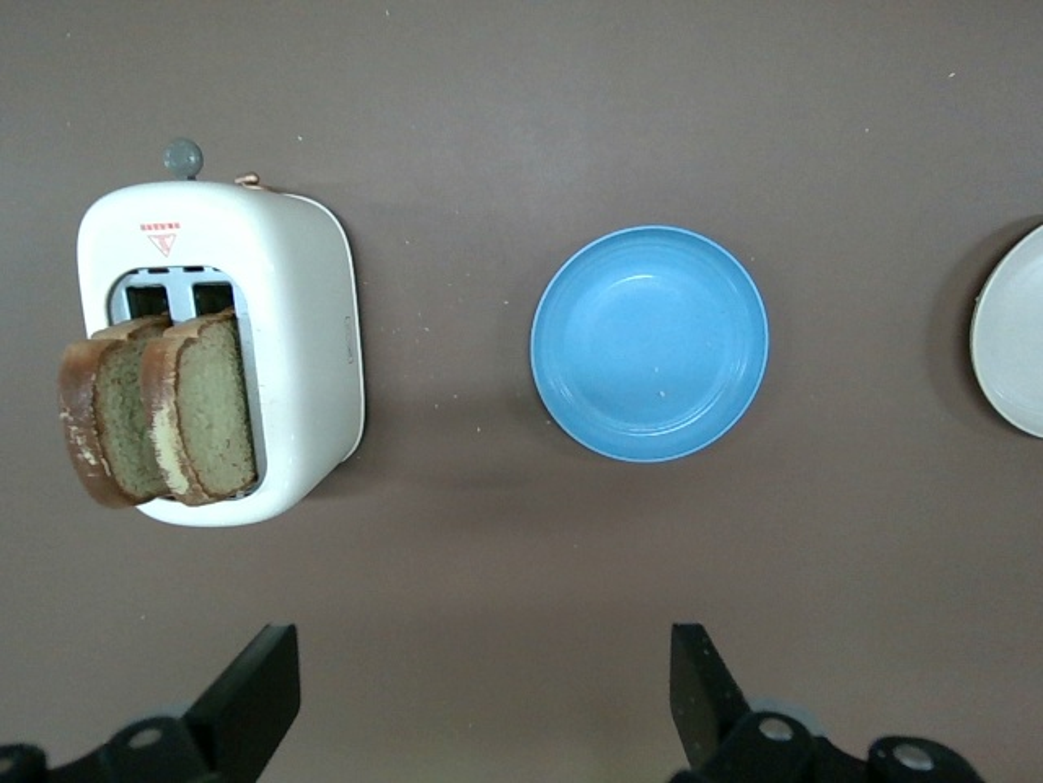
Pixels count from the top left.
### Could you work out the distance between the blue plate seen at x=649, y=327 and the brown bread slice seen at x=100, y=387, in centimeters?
About 39.5 centimeters, straight-line.

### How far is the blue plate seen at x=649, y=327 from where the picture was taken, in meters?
The camera is 0.540 meters from the blue plate seen at x=649, y=327.

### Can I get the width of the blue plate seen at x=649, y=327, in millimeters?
197 millimeters

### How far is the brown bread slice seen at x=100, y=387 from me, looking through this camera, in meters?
That's 0.333 meters.

